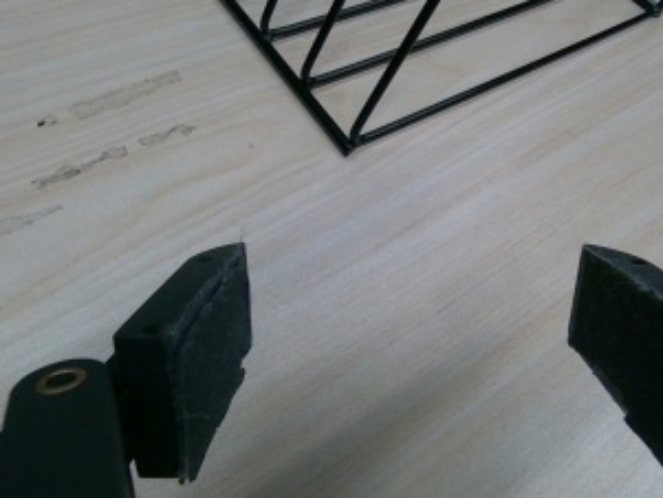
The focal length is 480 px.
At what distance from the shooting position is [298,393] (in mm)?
134

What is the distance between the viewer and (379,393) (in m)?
0.135

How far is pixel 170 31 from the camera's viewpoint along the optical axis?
0.198 m

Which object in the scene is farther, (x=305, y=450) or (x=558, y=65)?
(x=558, y=65)

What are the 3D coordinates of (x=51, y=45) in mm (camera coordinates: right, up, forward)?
(-106, 78, 190)

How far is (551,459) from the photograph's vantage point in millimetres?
128

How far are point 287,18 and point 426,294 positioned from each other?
0.448 feet

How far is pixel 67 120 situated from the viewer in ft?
0.569

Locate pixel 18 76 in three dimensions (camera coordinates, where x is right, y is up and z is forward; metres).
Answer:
(-0.113, 0.063, 0.181)

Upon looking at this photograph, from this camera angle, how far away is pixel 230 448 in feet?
0.415

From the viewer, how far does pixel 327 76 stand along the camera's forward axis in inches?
7.47

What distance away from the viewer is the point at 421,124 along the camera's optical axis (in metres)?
0.184

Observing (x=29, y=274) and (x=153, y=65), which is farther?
(x=153, y=65)

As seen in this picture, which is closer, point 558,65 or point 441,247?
point 441,247

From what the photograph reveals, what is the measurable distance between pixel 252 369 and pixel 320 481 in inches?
1.37

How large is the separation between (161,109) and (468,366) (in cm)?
13.9

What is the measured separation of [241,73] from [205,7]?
4.3 cm
